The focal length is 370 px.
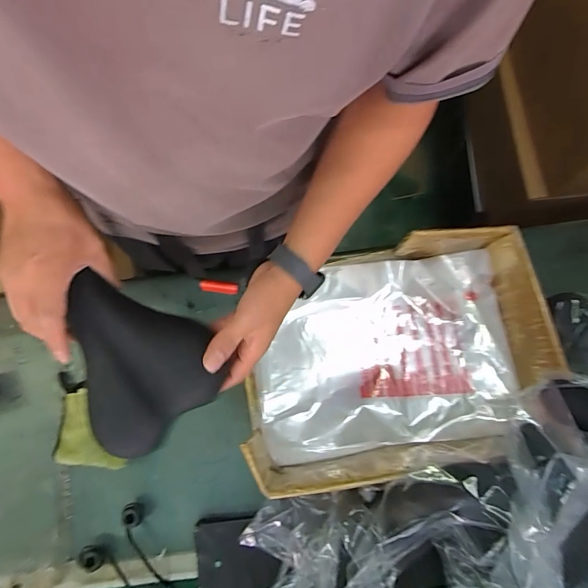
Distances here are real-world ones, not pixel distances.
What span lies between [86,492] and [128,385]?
43.2cm

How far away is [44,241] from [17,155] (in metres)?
0.087

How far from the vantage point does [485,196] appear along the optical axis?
3.421 feet

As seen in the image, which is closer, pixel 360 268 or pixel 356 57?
pixel 356 57

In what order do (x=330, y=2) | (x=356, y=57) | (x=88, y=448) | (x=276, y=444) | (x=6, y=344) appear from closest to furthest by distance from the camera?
(x=330, y=2)
(x=356, y=57)
(x=276, y=444)
(x=88, y=448)
(x=6, y=344)

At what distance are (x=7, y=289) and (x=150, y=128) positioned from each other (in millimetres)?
242

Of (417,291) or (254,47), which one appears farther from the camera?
(417,291)

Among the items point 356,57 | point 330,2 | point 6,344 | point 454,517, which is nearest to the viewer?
point 330,2

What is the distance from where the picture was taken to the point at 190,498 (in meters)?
0.674

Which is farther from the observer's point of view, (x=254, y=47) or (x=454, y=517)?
(x=454, y=517)

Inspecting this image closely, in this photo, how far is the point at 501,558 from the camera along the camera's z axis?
1.188ft

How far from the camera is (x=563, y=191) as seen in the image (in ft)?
2.615

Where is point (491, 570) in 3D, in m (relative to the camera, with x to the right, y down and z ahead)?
(0.194, 0.271, 0.367)

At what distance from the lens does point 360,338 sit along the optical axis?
0.649m

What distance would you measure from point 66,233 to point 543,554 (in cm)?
53.1

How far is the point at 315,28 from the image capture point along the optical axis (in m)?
0.203

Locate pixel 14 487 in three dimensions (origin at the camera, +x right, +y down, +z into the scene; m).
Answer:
(-0.499, 0.345, 0.668)

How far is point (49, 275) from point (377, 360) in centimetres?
48.8

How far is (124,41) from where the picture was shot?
196 millimetres

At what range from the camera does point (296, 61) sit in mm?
224

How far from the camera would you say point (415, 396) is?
0.607 m

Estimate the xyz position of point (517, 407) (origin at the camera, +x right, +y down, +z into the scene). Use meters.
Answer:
(0.243, 0.123, 0.406)

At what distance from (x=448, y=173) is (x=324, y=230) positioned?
4.012ft
